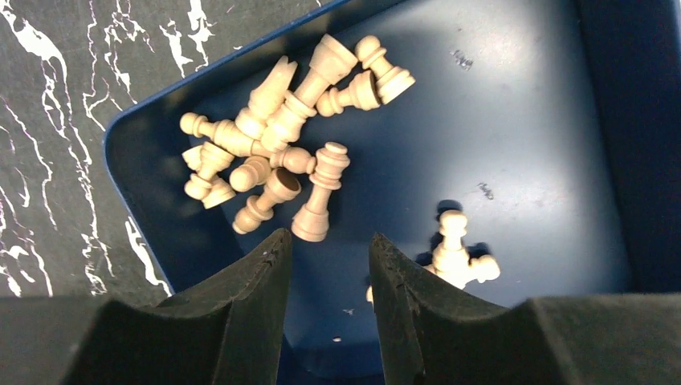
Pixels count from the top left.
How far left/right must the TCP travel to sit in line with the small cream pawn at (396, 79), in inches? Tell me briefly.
Around 1.1 in to the right.

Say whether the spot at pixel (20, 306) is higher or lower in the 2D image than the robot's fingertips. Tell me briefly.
In the 2D image, the spot at pixel (20, 306) appears lower than the robot's fingertips.

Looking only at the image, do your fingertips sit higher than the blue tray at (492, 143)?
No.

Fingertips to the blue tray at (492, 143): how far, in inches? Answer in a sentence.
I'd put it at 3.3 in.

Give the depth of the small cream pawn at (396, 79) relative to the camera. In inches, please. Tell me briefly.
Estimated at 5.5 in.

